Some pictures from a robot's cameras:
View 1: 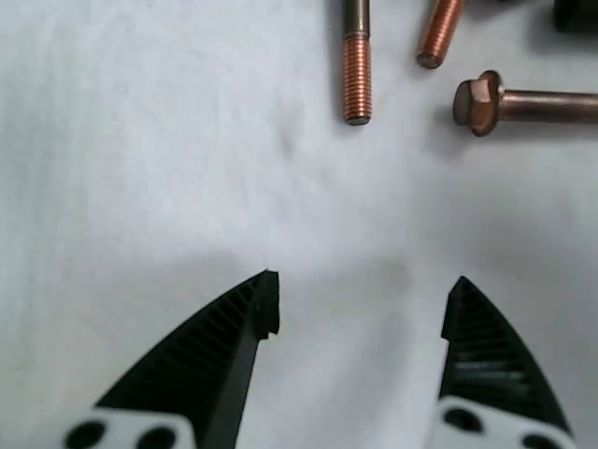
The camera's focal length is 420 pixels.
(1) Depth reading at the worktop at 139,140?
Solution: 15.0 cm.
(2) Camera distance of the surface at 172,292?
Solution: 14.1 cm.
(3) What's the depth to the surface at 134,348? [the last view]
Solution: 14.1 cm.
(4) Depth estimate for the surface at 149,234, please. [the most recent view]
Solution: 14.4 cm.
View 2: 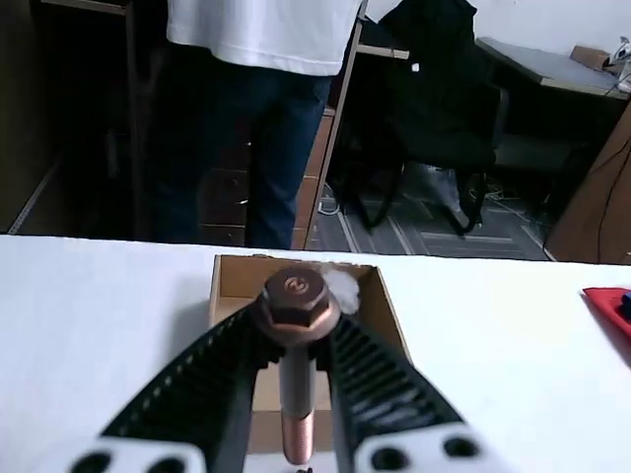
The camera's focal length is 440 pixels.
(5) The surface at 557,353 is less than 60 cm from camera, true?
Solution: Yes.
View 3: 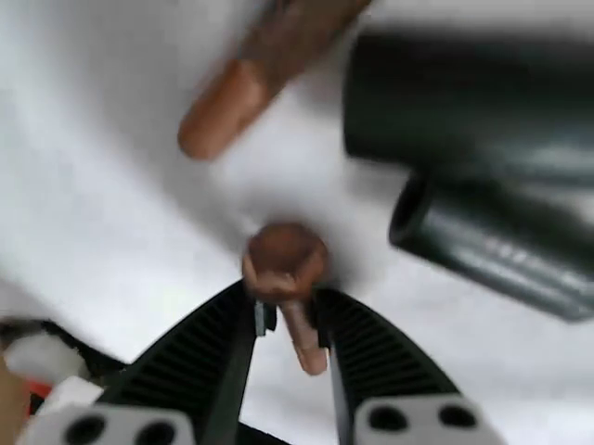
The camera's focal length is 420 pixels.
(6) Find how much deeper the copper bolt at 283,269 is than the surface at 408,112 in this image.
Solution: 3.6 cm.
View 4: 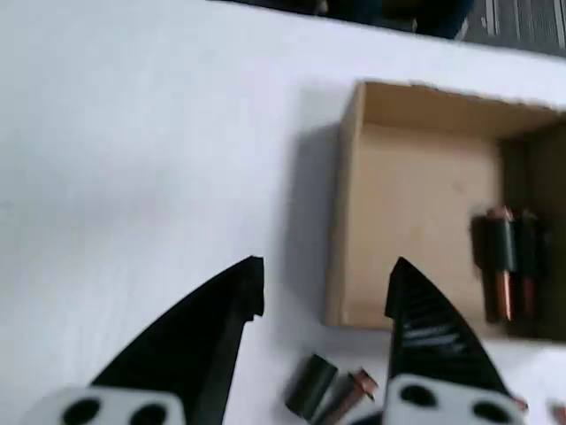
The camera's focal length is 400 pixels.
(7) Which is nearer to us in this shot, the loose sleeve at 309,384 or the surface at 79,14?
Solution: The loose sleeve at 309,384.
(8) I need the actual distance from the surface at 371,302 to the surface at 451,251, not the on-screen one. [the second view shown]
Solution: 158.0 cm.
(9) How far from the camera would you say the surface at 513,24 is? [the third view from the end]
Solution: 224.7 cm.
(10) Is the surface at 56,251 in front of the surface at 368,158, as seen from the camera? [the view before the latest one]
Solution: No.
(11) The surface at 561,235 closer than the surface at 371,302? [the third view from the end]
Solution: No.
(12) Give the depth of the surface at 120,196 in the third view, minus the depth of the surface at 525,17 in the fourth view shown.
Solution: -123.6 cm.
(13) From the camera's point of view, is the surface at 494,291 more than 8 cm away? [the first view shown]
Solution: Yes.
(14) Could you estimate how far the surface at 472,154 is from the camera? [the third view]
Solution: 7.3 cm.
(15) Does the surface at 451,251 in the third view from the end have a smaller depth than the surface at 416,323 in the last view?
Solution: No.
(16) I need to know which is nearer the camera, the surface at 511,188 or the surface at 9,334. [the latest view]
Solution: The surface at 9,334.
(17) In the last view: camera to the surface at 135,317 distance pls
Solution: 25.9 cm.
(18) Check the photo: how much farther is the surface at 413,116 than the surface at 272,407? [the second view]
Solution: 148.6 cm.
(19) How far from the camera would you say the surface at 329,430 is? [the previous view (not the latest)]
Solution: 20.3 cm.
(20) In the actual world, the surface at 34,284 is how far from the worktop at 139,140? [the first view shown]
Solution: 6.1 cm.
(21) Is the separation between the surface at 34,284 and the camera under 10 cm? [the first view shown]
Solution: No.
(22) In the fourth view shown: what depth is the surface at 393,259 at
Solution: 28.6 cm.
